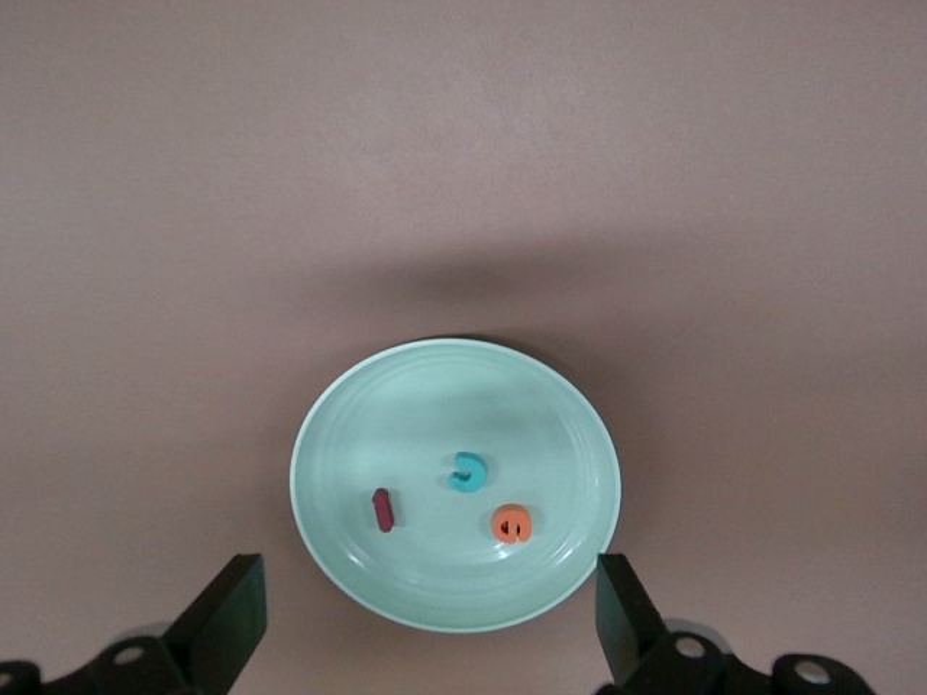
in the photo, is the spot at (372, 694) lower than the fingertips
Yes.
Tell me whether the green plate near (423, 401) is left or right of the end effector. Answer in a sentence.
Horizontally, the green plate is offset from the gripper to the left.
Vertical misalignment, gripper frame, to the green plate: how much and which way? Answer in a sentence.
According to the wrist camera, the green plate sits relative to the claw's center line at 1.8 centimetres up.
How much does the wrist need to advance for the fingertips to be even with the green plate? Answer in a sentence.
To be level with the green plate, the gripper must still advance 17.7 centimetres.
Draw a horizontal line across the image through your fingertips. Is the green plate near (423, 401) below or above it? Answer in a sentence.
In the image, the green plate near (423, 401) is above the fingertips.
